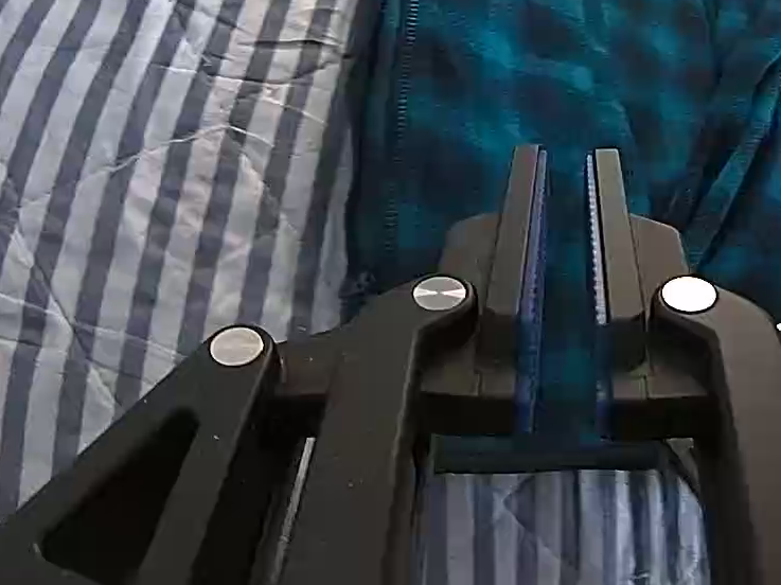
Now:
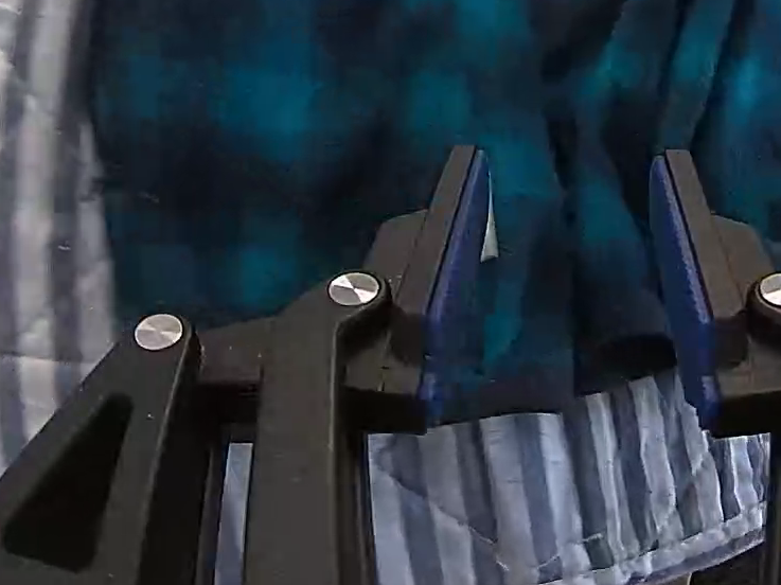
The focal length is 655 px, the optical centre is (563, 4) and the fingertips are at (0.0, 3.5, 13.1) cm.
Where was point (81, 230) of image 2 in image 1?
[316, 317]
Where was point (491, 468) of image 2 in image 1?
[581, 513]
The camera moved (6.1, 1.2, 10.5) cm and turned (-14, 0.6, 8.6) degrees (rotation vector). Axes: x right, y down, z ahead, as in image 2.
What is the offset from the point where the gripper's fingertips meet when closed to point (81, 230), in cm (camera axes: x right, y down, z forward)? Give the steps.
Same point in image 1: (316, 317)
Lens distortion: too large to triangulate
Depth by eye ≈ 15.2 cm
Right of the camera ≈ -14.8 cm
Down from the camera ≈ 7.0 cm
From the fingertips = (right, down, depth) - fingertips = (-14.8, 7.0, 15.2) - (0.0, 3.5, 13.1) = (-14.8, 3.5, 2.1) cm
Would the fingertips close on that exact spot? no
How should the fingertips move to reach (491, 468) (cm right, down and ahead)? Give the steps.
Same point in image 1: (581, 513)
Lens distortion: too large to triangulate
Depth by eye ≈ 18.1 cm
Right of the camera ≈ -2.5 cm
Down from the camera ≈ 15.8 cm
From the fingertips = (right, down, depth) - fingertips = (-2.5, 15.8, 18.1) - (0.0, 3.5, 13.1) = (-2.5, 12.3, 5.0) cm
Would the fingertips close on that exact spot? no
